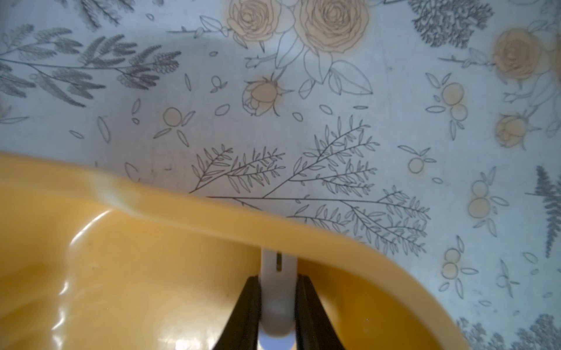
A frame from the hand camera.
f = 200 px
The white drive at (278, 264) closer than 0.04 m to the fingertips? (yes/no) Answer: Yes.
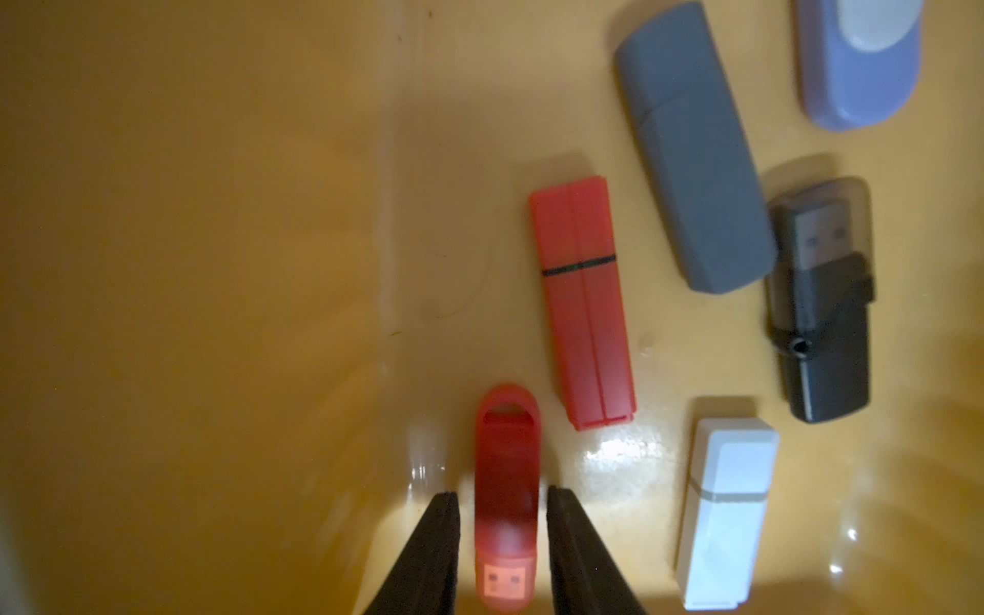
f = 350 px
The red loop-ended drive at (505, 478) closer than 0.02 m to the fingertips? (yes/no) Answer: Yes.
